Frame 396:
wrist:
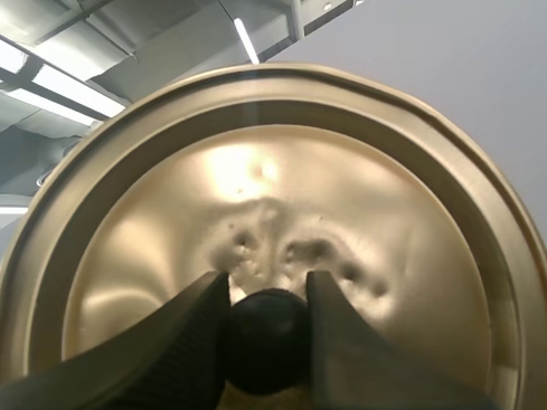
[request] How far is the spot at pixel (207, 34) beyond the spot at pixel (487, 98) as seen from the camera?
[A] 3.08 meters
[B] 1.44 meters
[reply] B
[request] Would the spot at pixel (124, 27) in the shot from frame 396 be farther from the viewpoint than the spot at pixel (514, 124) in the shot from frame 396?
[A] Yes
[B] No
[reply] A
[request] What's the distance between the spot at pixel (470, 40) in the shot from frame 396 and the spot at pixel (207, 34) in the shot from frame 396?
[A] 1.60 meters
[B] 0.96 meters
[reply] A
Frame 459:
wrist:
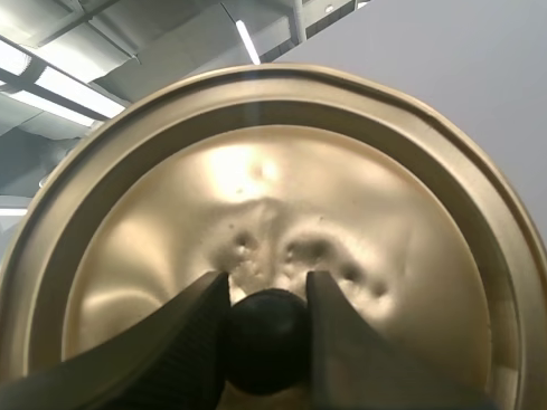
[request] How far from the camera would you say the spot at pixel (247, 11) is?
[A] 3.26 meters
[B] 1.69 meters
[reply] B
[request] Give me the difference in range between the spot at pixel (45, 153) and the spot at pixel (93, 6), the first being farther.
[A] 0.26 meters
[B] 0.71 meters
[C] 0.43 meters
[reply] B
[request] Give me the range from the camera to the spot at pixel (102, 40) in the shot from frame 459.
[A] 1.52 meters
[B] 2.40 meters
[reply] A
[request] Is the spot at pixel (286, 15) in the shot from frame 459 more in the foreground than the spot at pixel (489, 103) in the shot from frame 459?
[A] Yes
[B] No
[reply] B
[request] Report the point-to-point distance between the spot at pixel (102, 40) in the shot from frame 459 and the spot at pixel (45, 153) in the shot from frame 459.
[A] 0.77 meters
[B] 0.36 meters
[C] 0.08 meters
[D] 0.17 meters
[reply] A
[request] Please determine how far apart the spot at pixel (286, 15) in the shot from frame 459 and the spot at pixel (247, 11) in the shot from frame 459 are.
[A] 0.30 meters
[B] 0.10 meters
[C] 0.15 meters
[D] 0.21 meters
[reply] D
